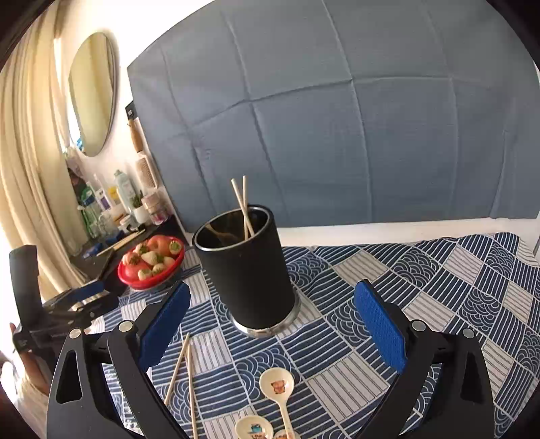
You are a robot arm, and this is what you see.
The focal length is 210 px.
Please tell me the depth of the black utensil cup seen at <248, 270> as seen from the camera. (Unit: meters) 0.227 meters
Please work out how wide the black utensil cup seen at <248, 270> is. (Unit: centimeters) 9.4 centimeters
